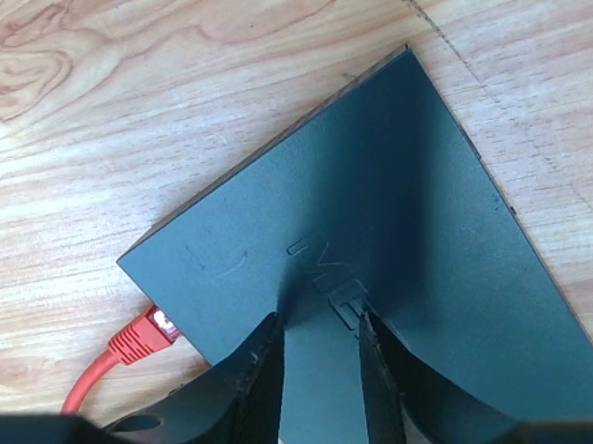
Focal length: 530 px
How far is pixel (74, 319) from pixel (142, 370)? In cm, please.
roughly 3.1 cm
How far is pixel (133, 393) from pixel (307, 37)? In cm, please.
roughly 14.8 cm
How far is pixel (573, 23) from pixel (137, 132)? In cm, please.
roughly 12.5 cm
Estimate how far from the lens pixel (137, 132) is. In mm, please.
roughly 163 mm
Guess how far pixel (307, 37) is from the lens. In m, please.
roughly 0.144 m
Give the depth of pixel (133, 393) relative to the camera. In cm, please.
roughly 20.4 cm
